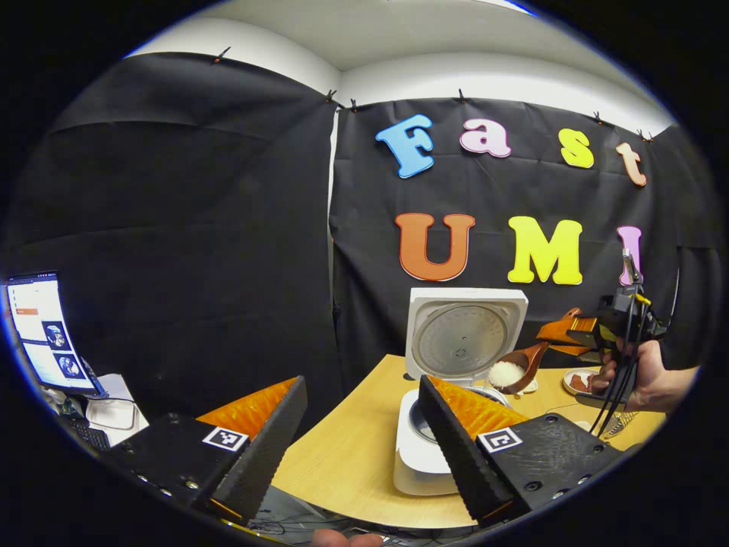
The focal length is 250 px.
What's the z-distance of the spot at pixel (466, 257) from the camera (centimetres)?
roughly 86.9 centimetres
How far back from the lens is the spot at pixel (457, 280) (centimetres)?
roughly 88.3 centimetres
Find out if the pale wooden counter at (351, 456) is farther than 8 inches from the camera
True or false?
true
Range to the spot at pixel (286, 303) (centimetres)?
roughly 86.5 centimetres
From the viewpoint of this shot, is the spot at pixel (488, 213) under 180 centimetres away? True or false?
true
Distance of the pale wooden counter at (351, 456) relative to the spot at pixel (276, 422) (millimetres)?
roughly 434 millimetres
